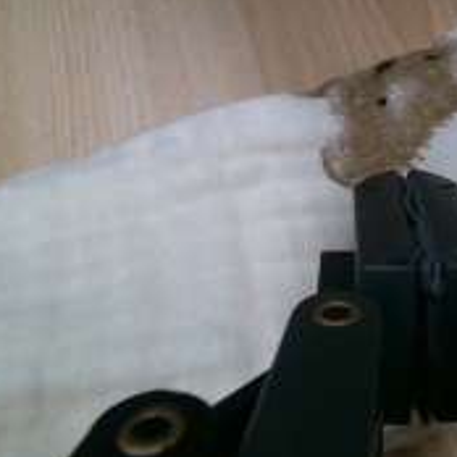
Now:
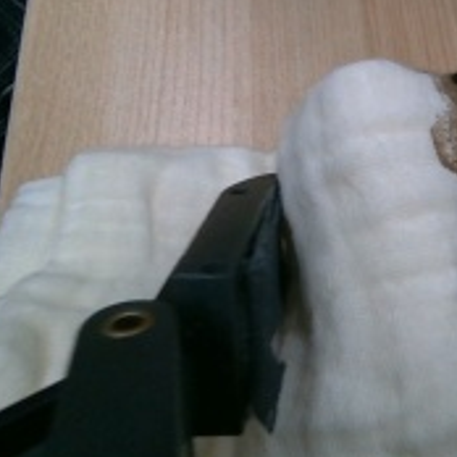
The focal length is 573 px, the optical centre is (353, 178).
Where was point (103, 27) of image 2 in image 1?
[11, 96]
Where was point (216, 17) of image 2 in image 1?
[114, 63]
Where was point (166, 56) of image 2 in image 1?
[73, 110]
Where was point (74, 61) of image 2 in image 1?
out of view
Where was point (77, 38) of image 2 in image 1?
out of view
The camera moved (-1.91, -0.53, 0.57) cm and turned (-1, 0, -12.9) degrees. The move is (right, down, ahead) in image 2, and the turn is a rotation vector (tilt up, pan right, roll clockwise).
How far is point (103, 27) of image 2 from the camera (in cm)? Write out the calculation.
Match in image 1: (11, 96)
Lens distortion: small
Corrected for the turn = (11, 96) rotated by (1, 0, 12.9) degrees = (38, 11)
Parallax in x = 38 - 103 = -65 px
Pixels from centre = 38 - 353 = -315 px
Depth = (focal length × move right - pixels from centre × move ahead) / parallax = (573 × (-1.91) - (-315) × 0.57) / (-65) = (-1094.43 - (-179.55)) / (-65) = -914.88 / (-65) = 14.1 cm
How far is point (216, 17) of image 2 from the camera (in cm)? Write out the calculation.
Match in image 1: (114, 63)
Lens distortion: small
Corrected for the turn = (114, 63) rotated by (1, 0, 12.9) degrees = (146, 2)
Parallax in x = 146 - 216 = -70 px
Pixels from centre = 146 - 353 = -207 px
Depth = (focal length × move right - pixels from centre × move ahead) / parallax = (573 × (-1.91) - (-207) × 0.57) / (-70) = (-1094.43 - (-117.99)) / (-70) = -976.44 / (-70) = 13.9 cm
